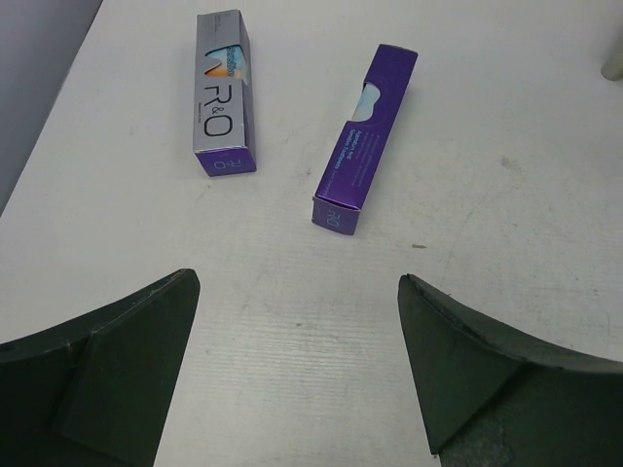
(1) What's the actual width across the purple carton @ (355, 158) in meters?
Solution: 0.038
